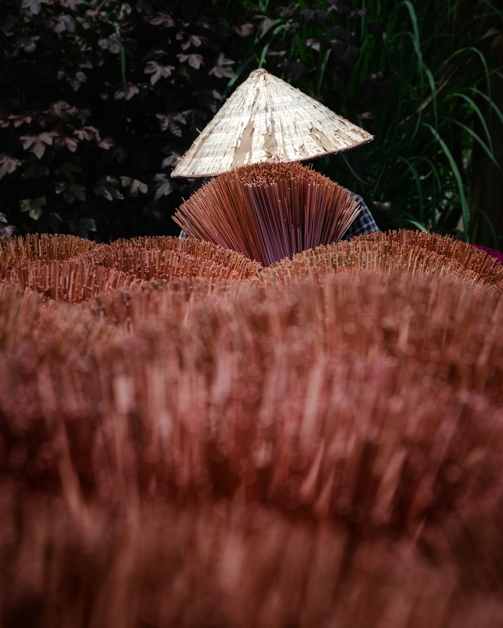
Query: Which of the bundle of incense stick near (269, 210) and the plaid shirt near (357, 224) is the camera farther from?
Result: the plaid shirt
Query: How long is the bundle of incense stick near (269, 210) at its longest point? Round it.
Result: 31 cm
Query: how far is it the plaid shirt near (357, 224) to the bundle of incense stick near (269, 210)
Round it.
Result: 43 cm
